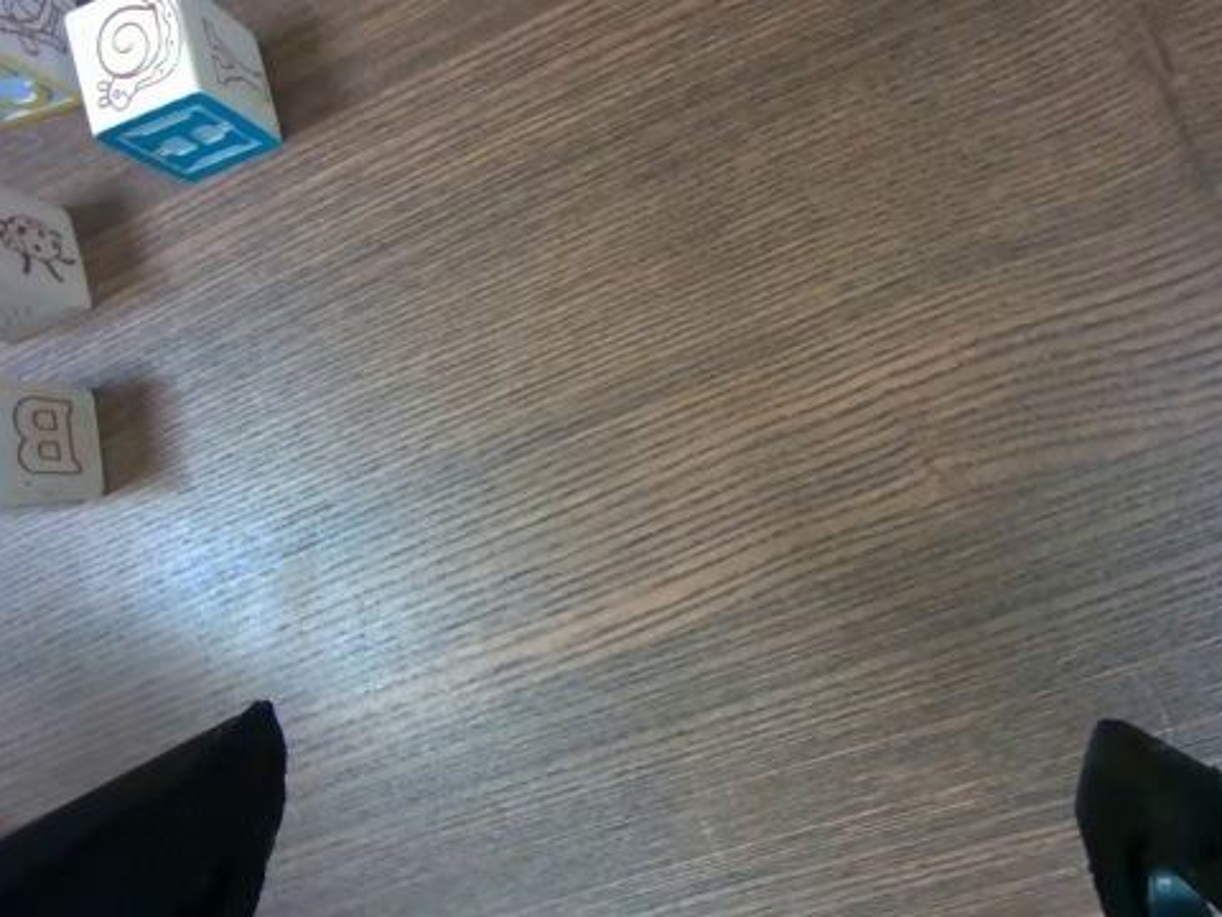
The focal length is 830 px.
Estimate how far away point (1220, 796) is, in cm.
7.3
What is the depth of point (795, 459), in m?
0.191
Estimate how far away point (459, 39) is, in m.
0.208
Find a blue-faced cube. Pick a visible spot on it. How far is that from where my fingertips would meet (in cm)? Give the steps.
Where the fingertips would meet: at (680, 758), depth ≈ 9.5 cm
Blue-faced cube: at (166, 54), depth ≈ 18.7 cm
Ahead = object depth - fingertip depth = 18.7 - 9.5 = 9.2 cm
Right of the fingertips ≈ -11.8 cm
Down from the fingertips ≈ -12.6 cm
Distance = √(ahead² + right² + down²) = √(9.2² + (-11.8)² + (-12.6)²) = 19.6 cm
